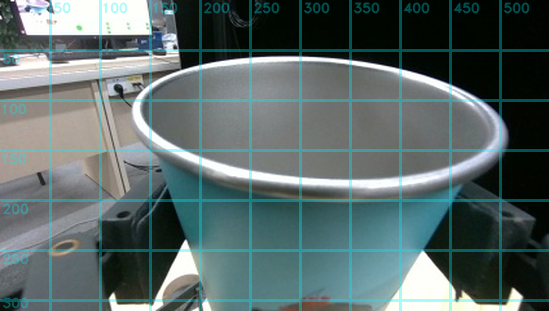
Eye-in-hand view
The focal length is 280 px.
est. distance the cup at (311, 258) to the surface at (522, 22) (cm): 78.1
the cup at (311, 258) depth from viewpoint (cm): 5.2
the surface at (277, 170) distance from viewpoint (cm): 13.4
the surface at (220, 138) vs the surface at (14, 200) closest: surface at (220, 138)
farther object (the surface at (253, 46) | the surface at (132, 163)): surface at (132, 163)
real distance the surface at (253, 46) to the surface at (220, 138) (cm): 121.2
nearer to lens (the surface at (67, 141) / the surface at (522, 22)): surface at (522, 22)
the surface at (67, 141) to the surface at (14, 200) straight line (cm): 71.6
